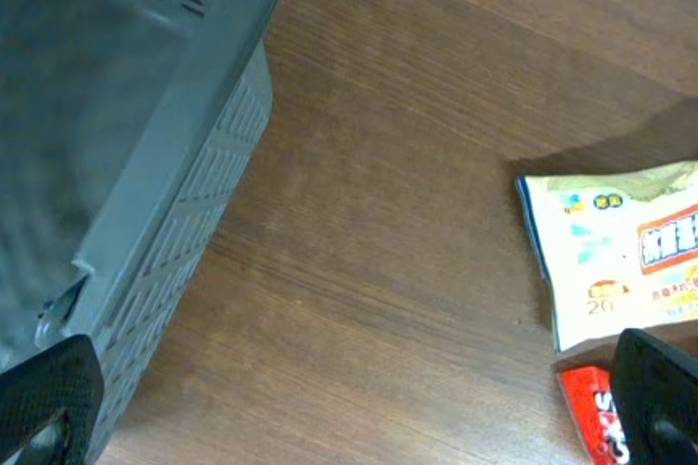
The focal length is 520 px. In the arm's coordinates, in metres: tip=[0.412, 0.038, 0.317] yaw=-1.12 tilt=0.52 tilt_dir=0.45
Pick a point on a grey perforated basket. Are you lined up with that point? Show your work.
Grey perforated basket: at (60, 5)
Where the gripper would land: (357, 244)
Gap right in the image: about -0.234 m
Gap up in the image: about 0.183 m
Image right, in the arm's axes = (cos(yaw), sin(yaw)) = (cos(-1.12), sin(-1.12)) = (0.436, -0.900)
Image up, in the arm's axes = (-sin(yaw), cos(yaw)) = (0.900, 0.436)
Move = gap right * image right + gap up * image up = -0.234 * (0.436, -0.900) + 0.183 * (0.900, 0.436) = (0.063, 0.290) m
New position = tip + move = (0.412, 0.038) + (0.063, 0.290) = (0.475, 0.328) m
Distance to move = sqrt(0.063^2 + 0.290^2) = 0.297 m
Lined up (within 0.02 m)? 0.297 >= 0.02, so no
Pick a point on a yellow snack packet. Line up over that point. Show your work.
Yellow snack packet: at (689, 240)
Where the gripper would land: (357, 244)
Gap right in the image: about 0.246 m
Gap up in the image: about 0.008 m
Image right, in the arm's axes = (cos(yaw), sin(yaw)) = (cos(-1.12), sin(-1.12)) = (0.436, -0.900)
Image up, in the arm's axes = (-sin(yaw), cos(yaw)) = (0.900, 0.436)
Move = gap right * image right + gap up * image up = 0.246 * (0.436, -0.900) + 0.008 * (0.900, 0.436) = (0.114, -0.218) m
New position = tip + move = (0.412, 0.038) + (0.114, -0.218) = (0.526, -0.180) m
Distance to move = sqrt(0.114^2 + (-0.218)^2) = 0.246 m
Lined up before moving (within 0.02 m)? 0.246 >= 0.02, so no
